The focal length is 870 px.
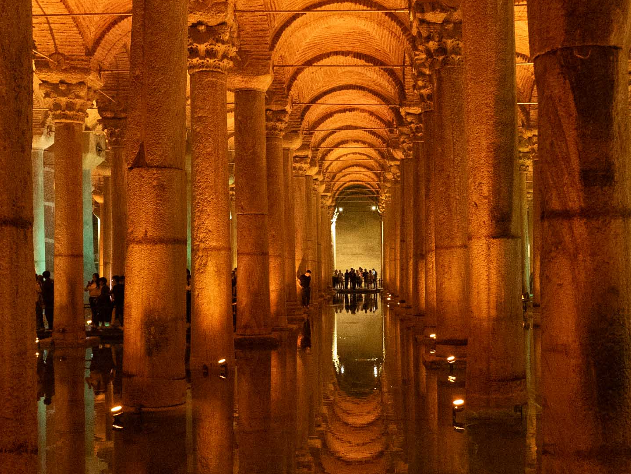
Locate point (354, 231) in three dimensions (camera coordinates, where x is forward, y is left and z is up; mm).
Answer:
(66121, -2925, 393)

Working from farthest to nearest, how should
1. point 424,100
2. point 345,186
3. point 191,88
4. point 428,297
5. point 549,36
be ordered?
1. point 345,186
2. point 428,297
3. point 424,100
4. point 191,88
5. point 549,36

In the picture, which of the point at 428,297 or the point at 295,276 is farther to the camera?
the point at 295,276

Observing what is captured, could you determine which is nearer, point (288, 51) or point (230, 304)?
point (230, 304)

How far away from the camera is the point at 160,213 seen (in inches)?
378

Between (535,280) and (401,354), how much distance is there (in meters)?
11.5

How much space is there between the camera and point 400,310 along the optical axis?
28815 mm

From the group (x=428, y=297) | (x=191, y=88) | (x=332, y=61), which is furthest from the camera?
(x=332, y=61)

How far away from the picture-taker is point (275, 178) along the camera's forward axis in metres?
20.8

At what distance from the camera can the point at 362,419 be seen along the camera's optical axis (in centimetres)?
899

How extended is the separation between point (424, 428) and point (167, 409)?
9.70ft

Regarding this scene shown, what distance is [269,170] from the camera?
20699 mm

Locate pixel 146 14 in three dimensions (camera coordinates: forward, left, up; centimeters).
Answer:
(970, 190, 250)

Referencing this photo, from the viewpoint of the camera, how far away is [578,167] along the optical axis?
199 inches

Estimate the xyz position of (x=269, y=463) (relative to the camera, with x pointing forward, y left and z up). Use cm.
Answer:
(707, 37, -181)

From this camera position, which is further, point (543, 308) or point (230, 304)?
point (230, 304)

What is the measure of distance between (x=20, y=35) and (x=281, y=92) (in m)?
16.8

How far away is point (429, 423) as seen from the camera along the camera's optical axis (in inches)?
345

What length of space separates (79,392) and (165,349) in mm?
2164

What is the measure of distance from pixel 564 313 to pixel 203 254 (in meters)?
7.60

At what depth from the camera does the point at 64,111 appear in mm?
17417

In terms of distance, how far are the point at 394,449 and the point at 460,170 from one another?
5642mm

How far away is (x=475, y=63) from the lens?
9384mm
